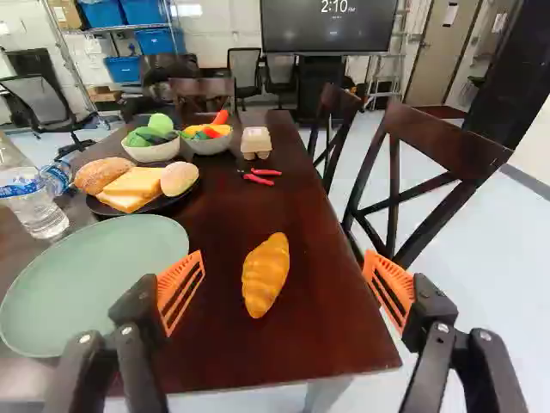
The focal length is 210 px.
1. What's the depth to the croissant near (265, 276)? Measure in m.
0.27 m
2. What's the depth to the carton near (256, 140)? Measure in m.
0.60 m
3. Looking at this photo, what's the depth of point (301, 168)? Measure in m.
0.60 m
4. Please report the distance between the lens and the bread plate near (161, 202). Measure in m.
0.45 m
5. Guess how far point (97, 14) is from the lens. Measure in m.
2.07 m
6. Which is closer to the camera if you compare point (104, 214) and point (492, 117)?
point (104, 214)
